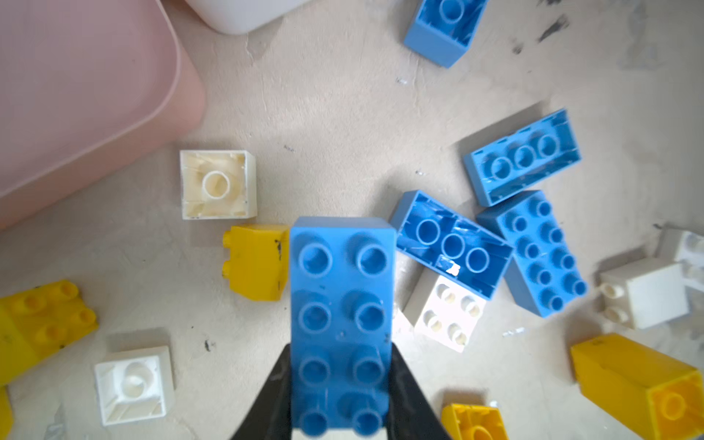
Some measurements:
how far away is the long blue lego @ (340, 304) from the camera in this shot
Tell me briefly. Depth: 73 mm.
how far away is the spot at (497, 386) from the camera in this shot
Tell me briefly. Depth: 163 mm.
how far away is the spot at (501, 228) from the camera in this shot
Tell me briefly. Depth: 141 mm.
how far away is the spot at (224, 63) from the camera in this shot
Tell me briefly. Depth: 141 mm.
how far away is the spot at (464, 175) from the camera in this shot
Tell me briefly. Depth: 157 mm.
